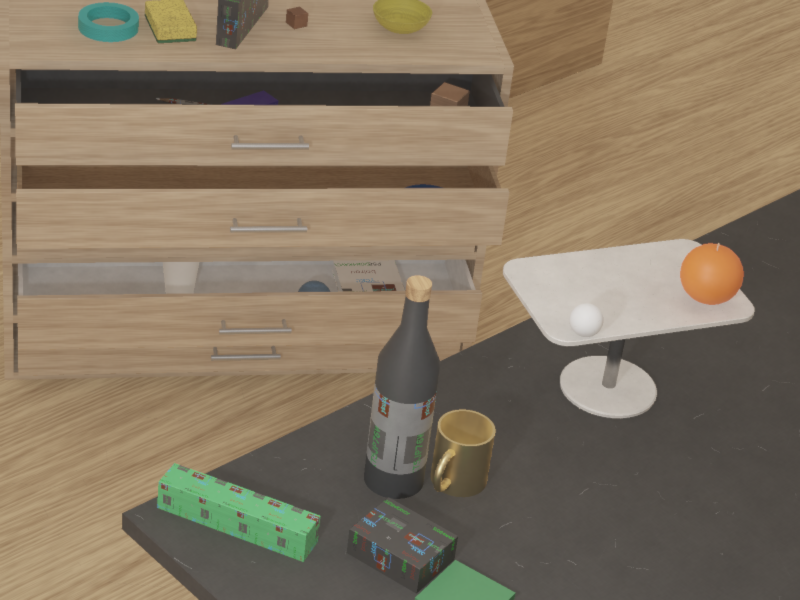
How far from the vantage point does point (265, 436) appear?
3640mm

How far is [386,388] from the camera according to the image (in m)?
2.34

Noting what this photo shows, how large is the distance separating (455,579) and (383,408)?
0.22m

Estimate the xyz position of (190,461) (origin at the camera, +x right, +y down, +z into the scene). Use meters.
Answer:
(-0.382, 0.294, 3.560)

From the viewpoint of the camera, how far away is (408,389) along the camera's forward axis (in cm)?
232.9

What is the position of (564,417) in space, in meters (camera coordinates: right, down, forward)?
(0.219, 0.156, 2.598)

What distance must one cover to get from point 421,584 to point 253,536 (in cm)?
20.9

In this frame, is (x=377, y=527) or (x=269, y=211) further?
(x=269, y=211)

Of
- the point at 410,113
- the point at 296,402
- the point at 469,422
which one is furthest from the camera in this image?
the point at 296,402

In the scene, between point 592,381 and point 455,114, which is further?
point 455,114

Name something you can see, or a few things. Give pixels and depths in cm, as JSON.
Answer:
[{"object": "ball", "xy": [586, 320], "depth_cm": 243.4}, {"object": "bottle", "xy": [403, 401], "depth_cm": 234.0}]

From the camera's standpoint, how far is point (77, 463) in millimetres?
3523

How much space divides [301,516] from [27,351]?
1.47m

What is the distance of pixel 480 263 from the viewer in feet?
12.22

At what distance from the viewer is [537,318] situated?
8.154 feet

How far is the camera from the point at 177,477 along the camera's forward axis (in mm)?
2353

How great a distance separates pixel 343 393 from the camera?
3.77 metres

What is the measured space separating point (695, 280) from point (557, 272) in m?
0.18
